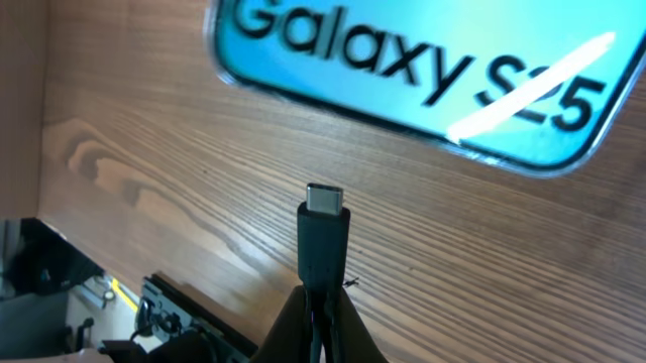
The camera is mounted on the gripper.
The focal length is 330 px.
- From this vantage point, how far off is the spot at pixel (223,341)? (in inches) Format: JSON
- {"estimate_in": 15.5}
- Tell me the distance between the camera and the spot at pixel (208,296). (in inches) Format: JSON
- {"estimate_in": 17.3}
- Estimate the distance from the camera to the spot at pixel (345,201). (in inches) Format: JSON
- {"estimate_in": 13.0}
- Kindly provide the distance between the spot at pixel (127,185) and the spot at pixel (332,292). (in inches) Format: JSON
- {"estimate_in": 20.7}
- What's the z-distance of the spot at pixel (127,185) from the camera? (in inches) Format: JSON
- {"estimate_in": 20.2}
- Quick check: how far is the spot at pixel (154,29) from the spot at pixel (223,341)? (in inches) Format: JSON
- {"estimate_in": 17.0}
